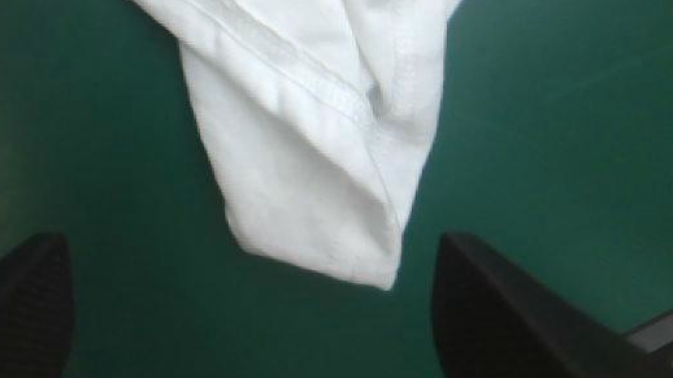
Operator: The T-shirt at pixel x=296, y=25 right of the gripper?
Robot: Yes
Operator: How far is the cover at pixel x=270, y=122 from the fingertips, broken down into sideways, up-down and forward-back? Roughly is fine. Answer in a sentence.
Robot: Reaching the cover at pixel x=270, y=122 means the fingers travel 0.00m right, 0.00m up and 0.07m forward.
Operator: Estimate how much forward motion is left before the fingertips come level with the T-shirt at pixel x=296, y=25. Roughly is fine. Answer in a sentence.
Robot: Ignoring sideways offset, the T-shirt at pixel x=296, y=25 is ahead of the fingertips along the gripper's pointing direction by 0.08m.
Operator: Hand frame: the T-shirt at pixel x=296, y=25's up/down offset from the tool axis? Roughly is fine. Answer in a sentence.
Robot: In the eye-in-hand camera, the up/down gap between the gripper's aim and the T-shirt at pixel x=296, y=25 is 0.03m up.
